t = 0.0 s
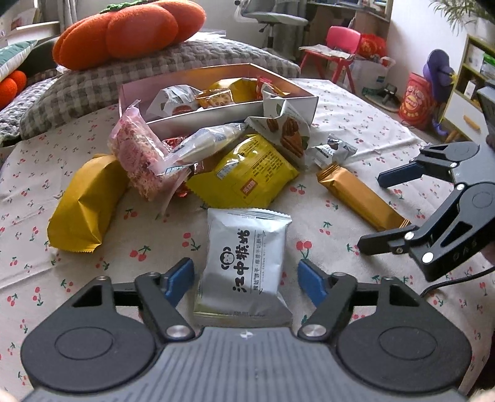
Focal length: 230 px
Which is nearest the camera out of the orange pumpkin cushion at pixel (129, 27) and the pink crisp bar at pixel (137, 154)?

pink crisp bar

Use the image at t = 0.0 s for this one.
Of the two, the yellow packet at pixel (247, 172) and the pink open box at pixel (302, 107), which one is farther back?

pink open box

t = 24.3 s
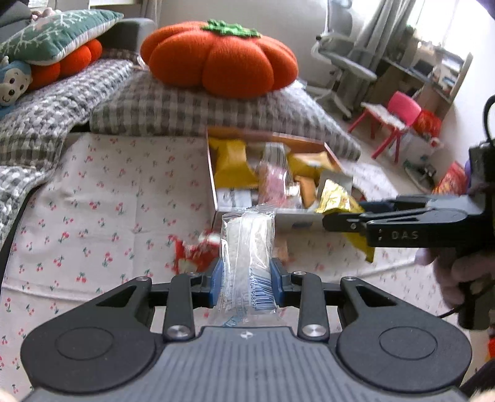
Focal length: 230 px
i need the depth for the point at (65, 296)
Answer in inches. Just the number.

7.4

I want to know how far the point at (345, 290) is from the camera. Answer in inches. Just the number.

3.4

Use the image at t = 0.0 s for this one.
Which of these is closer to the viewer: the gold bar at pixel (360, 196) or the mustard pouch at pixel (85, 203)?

mustard pouch

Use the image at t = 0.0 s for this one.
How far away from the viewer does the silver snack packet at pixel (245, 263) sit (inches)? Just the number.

5.7

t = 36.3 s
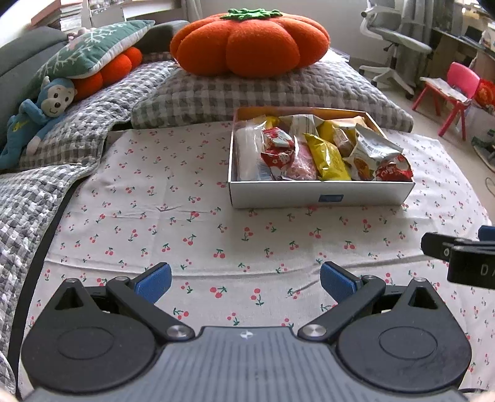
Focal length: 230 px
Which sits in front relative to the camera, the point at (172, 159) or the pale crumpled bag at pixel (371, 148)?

pale crumpled bag at pixel (371, 148)

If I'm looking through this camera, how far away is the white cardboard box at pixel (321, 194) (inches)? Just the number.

10.6

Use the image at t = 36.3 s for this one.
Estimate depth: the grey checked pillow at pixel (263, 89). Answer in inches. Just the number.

16.2

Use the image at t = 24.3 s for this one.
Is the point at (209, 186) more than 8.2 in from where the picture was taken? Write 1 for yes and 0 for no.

1

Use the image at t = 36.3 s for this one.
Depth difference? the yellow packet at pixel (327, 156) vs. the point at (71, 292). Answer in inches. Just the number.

7.8

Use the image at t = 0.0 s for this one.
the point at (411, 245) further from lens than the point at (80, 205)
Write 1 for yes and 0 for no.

0

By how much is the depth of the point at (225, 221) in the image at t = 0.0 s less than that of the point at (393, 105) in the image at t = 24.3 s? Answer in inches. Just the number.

48.4

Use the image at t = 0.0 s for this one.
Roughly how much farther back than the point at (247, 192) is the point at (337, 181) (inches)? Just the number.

1.2

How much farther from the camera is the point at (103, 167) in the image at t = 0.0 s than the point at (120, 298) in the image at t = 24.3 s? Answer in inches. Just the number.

3.6

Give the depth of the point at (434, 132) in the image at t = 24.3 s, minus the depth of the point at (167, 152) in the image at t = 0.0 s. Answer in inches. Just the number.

40.7

